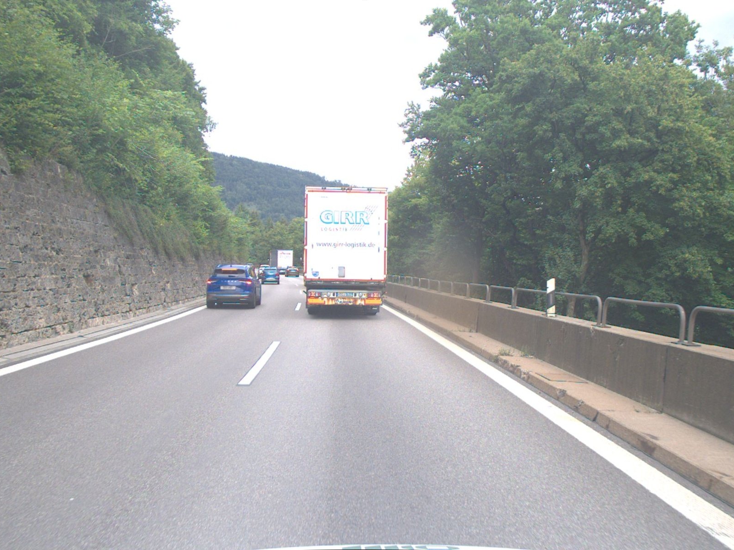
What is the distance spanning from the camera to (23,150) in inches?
624

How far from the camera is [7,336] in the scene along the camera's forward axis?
13160mm

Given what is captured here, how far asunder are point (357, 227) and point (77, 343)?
30.5 feet

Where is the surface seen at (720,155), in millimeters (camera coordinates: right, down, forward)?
(13546, -4395, 28514)

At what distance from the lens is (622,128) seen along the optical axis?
936 inches

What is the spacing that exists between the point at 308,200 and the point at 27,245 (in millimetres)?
8869

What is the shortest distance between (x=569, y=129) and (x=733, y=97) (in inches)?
337

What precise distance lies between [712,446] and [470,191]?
133 ft

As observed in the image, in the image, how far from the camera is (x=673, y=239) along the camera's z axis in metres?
25.2

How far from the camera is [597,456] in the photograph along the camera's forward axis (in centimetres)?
633

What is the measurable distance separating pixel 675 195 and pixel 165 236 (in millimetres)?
18168

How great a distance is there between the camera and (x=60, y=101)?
1821 centimetres

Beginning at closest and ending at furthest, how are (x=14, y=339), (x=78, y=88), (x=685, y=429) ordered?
1. (x=685, y=429)
2. (x=14, y=339)
3. (x=78, y=88)

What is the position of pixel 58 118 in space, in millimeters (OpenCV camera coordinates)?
(-7370, -3581, 17647)

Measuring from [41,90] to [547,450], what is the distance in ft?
44.1

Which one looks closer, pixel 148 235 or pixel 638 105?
pixel 638 105

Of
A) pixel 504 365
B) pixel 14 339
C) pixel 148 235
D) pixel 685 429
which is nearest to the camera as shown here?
pixel 685 429

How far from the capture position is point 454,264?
5483 cm

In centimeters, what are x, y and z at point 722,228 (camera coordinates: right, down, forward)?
(1254, -158, 2622)

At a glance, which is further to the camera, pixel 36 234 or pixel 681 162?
pixel 681 162

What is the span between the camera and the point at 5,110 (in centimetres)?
1499

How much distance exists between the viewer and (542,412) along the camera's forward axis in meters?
8.21
